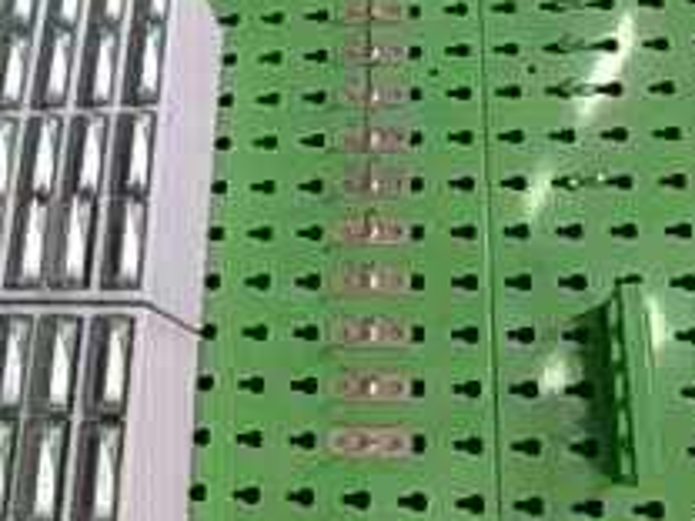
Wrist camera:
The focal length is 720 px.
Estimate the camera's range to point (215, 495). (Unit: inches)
25.9 inches from the camera.
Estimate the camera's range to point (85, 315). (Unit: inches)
21.6 inches from the camera.
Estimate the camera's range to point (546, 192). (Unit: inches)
27.9 inches from the camera.
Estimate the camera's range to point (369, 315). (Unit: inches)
27.2 inches from the camera.
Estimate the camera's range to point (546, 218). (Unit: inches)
27.7 inches from the camera.
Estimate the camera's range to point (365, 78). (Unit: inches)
29.8 inches from the camera.
